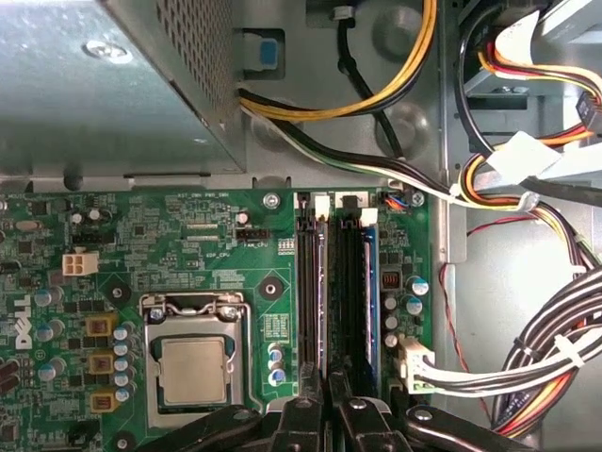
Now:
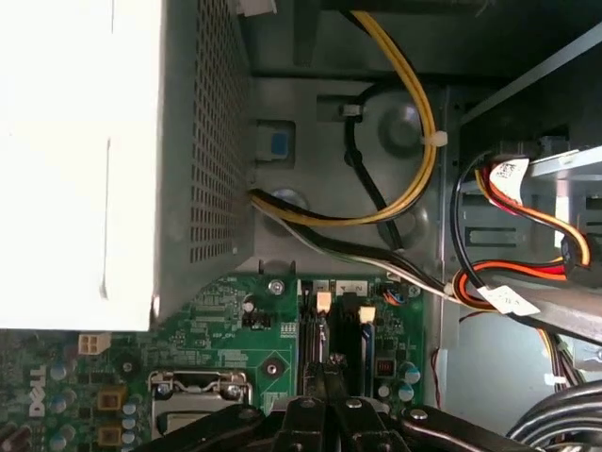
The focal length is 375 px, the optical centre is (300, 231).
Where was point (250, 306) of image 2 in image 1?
[243, 217]
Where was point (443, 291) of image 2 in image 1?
[448, 193]
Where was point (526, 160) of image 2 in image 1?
[535, 14]
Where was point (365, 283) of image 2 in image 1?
[365, 194]
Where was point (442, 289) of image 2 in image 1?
[447, 191]
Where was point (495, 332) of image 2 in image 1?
[504, 247]
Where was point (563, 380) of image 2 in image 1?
[581, 269]
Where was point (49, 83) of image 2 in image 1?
out of view
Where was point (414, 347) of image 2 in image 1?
[420, 260]
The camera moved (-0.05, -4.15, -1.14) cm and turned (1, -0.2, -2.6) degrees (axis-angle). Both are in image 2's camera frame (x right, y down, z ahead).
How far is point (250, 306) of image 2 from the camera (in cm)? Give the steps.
Match in image 1: (243, 217)
Lens distortion: small
Without the rotation = (243, 217) rotated by (-1, 0.2, 2.6) degrees = (245, 221)
Parallax in y = 221 - 306 = -85 px
Pixels from centre = 221 - 231 = -10 px
Depth = (focal length * move down - pixels from centre * move ahead) / parallax = (375 * (-4.15) - (-10) * (-1.14)) / (-85) = (-1556.25 - 11.4) / (-85) = -1567.65 / (-85) = 18.4 cm
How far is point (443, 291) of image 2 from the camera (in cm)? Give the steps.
Match in image 1: (448, 193)
Lens distortion: small
Without the rotation = (448, 193) rotated by (-1, 0.2, 2.6) degrees = (451, 206)
Parallax in y = 206 - 291 = -85 px
Pixels from centre = 206 - 231 = -25 px
Depth = (focal length * move down - pixels from centre * move ahead) / parallax = (375 * (-4.15) - (-25) * (-1.14)) / (-85) = (-1556.25 - 28.5) / (-85) = -1584.75 / (-85) = 18.6 cm
